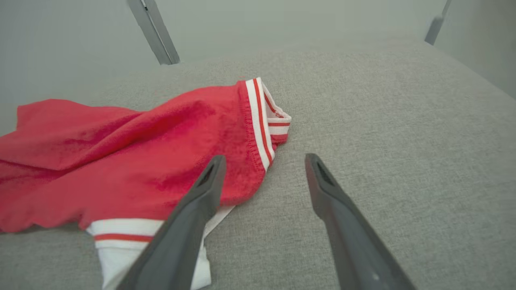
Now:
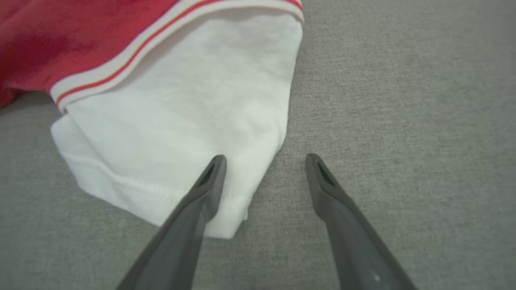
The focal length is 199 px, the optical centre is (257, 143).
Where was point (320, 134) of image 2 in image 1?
[293, 253]
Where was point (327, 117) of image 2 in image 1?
[297, 237]
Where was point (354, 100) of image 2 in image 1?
[317, 220]
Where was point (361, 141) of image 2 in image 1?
[323, 257]
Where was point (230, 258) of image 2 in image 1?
out of view
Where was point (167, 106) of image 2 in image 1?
hidden
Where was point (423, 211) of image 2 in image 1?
out of view
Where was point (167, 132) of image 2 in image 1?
hidden
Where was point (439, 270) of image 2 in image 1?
out of view
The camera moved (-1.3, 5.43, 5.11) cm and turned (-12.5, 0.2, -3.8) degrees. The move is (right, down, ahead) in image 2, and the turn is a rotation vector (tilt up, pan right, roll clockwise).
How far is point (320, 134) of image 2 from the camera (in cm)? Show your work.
Same point in image 1: (293, 253)
Lens distortion: small
Corrected for the turn = (293, 253) rotated by (12.5, -0.2, 3.8) degrees = (284, 204)
Disparity in y = 204 - 134 = 70 px
Pixels from centre = 204 - 143 = 61 px
Depth = (focal length * move down - pixels from centre * move ahead) / disparity = (199 * 5.43 - 61 * 5.11) / 70 = (1080.57 - 311.71) / 70 = 768.86 / 70 = 11.0 cm
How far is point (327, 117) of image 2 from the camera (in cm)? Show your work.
Same point in image 1: (297, 237)
Lens distortion: small
Corrected for the turn = (297, 237) rotated by (12.5, -0.2, 3.8) degrees = (289, 190)
Disparity in y = 190 - 117 = 73 px
Pixels from centre = 190 - 143 = 47 px
Depth = (focal length * move down - pixels from centre * move ahead) / disparity = (199 * 5.43 - 47 * 5.11) / 73 = (1080.57 - 240.17) / 73 = 840.4 / 73 = 11.5 cm
